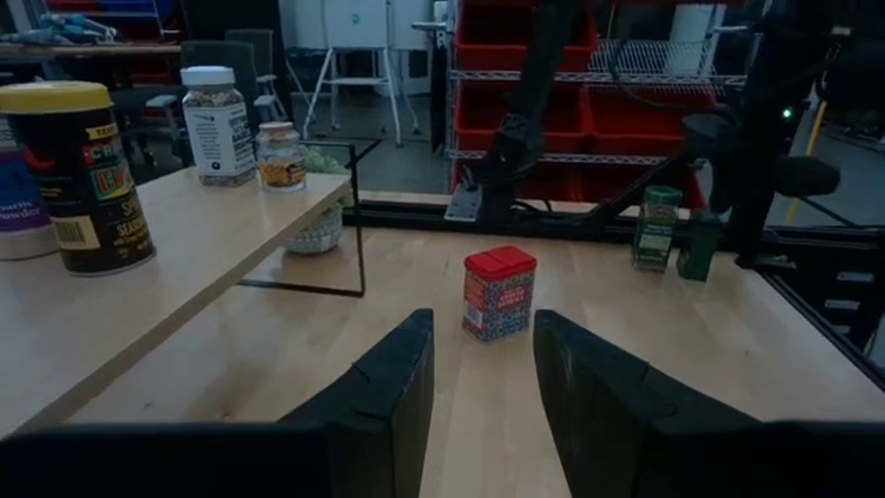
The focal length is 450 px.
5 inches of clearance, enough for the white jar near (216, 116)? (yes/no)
yes

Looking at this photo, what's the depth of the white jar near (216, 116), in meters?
0.407 meters

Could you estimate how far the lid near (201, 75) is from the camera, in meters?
0.400 meters

